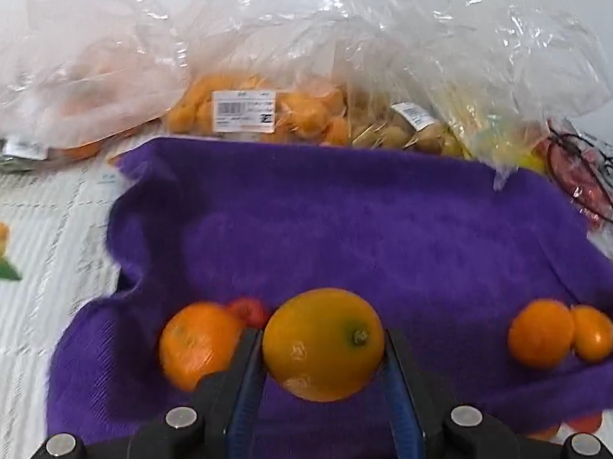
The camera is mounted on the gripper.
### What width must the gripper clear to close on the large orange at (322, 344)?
roughly 32 millimetres

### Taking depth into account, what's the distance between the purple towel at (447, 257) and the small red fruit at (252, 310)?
roughly 152 millimetres

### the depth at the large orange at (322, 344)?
roughly 99 millimetres

